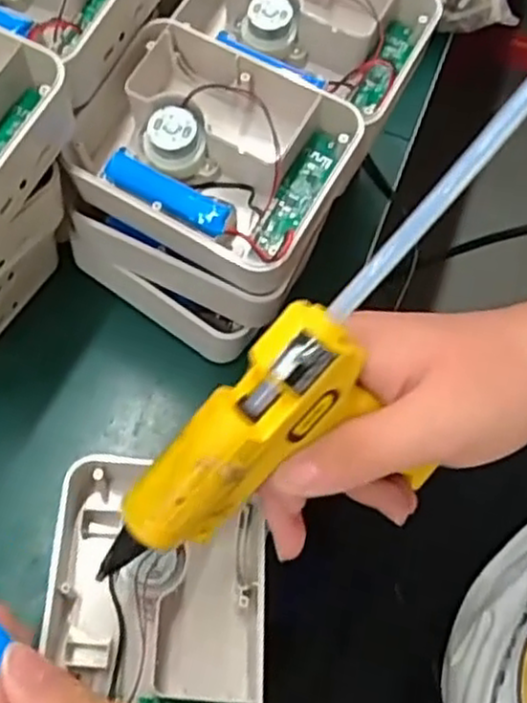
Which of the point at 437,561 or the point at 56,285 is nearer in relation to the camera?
the point at 56,285

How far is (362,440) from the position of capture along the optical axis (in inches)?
11.49

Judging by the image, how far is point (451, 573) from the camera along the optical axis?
0.592 metres

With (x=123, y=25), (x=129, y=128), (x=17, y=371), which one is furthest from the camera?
(x=17, y=371)

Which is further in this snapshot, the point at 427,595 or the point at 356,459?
the point at 427,595

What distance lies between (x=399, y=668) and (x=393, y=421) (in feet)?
1.169

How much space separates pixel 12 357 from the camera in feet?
1.418

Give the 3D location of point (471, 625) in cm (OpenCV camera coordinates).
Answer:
(11.8, 15.6, 45.4)

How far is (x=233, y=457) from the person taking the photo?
0.281m

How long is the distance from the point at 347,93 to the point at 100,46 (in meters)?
0.137

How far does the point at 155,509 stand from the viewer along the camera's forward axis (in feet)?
0.950

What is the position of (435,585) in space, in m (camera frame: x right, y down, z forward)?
(0.128, 0.175, 0.590)

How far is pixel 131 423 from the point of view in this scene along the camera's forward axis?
0.410m

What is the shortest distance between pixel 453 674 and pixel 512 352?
8.84 inches

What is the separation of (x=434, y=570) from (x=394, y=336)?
1.121ft

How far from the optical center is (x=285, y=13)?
37.9 centimetres

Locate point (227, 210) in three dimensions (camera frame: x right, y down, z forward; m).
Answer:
(-0.018, -0.068, 0.341)

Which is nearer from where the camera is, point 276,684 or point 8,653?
point 8,653

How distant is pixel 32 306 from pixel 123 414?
92 mm

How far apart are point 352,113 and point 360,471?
167mm

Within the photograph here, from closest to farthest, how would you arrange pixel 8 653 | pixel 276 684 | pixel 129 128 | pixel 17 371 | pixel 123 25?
1. pixel 8 653
2. pixel 123 25
3. pixel 129 128
4. pixel 17 371
5. pixel 276 684

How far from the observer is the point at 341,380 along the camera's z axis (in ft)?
0.950

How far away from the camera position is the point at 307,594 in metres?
0.588
